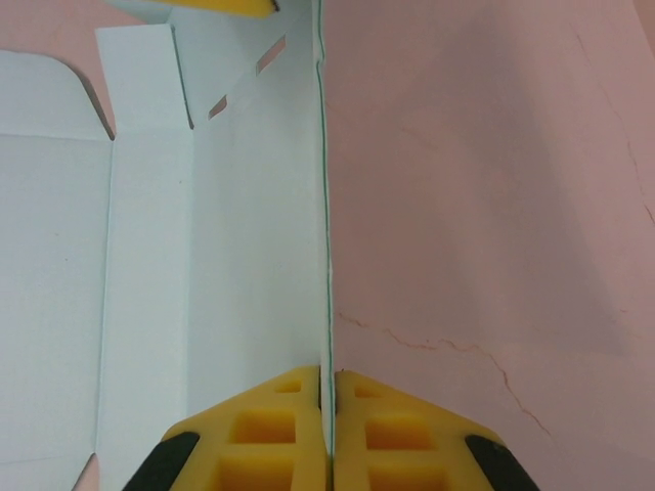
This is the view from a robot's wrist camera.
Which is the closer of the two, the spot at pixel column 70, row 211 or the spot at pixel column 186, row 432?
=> spot at pixel column 186, row 432
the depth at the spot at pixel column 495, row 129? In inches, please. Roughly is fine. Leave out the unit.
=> 10
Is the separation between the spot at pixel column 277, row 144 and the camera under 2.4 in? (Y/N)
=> N
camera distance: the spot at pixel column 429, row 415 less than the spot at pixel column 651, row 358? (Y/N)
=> Y
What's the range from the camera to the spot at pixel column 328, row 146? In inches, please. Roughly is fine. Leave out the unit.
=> 9
